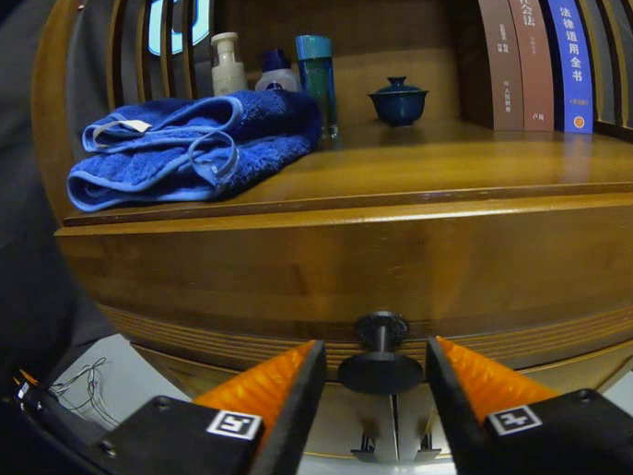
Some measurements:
Operator: how far between the polished wooden bench at (513, 162) and the brown wooden cabinet at (383, 264)
Use centimetres.
Robot: I'd say 10.2 cm.
Operator: Compute the depth of the brown wooden cabinet at (383, 264) in camera coordinates. Use centimetres.
Robot: 12.1 cm from the camera.
Operator: Tell me how far into the scene the polished wooden bench at (513, 162) sits, measured from the camera. Use centimetres.
Robot: Depth: 13.7 cm.
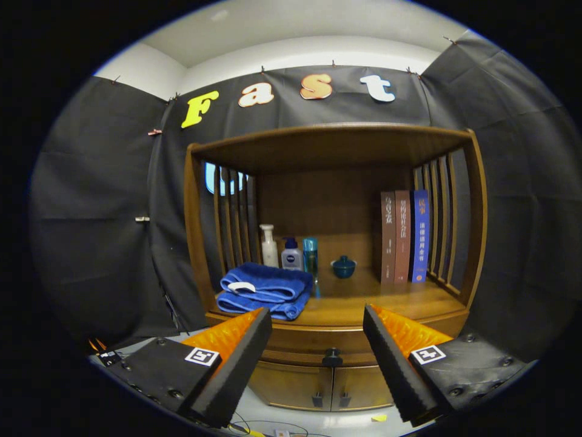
Operator: how far between the countertop at (385, 300) and the closed drawer at (301, 352)
Use centimetres.
Robot: I'd say 21.8 cm.
Operator: Compute the depth of the surface at (442, 172) in camera coordinates. Use centimetres.
Robot: 35.5 cm from the camera.
Operator: Tell me how far into the scene the small blue-capped bottle at (290, 255) sits, measured from the camera. Use centimetres.
Robot: Depth: 56.2 cm.
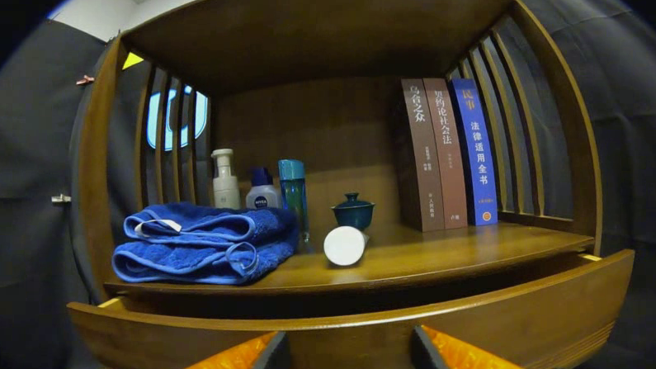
Operator: how far between the countertop at (458, 253) and the surface at (280, 153)
Use centimetres.
Robot: I'd say 42.5 cm.
Operator: Compute the depth of the countertop at (458, 253) in camera coordinates. Use centimetres.
Robot: 22.8 cm from the camera.
Operator: Tell me how far into the scene the surface at (376, 344) sits, measured from the camera. Use centimetres.
Robot: Depth: 12.4 cm.
